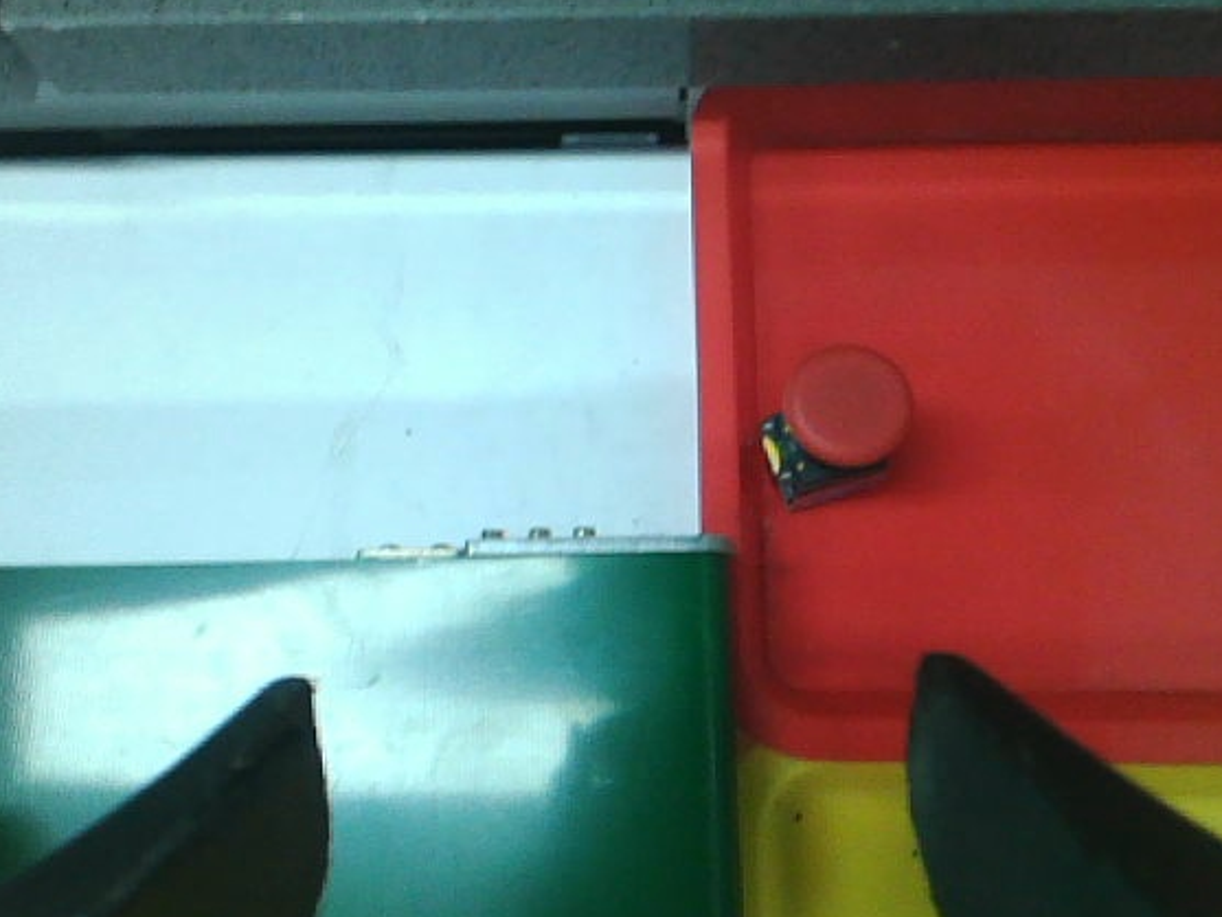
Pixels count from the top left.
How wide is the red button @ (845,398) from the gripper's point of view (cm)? 3.7
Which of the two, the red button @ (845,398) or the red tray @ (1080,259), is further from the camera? red tray
